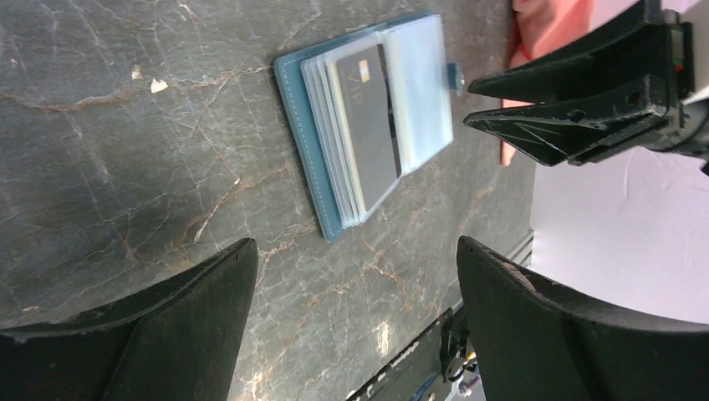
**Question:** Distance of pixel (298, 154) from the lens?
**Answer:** Depth: 0.188 meters.

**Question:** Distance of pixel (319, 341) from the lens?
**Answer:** Depth: 0.225 meters.

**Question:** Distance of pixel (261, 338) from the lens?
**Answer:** Depth: 0.187 meters.

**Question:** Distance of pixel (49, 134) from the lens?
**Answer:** Depth: 0.108 meters.

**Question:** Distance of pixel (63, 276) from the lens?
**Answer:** Depth: 0.116 meters.

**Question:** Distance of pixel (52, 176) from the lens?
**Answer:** Depth: 0.110 meters.

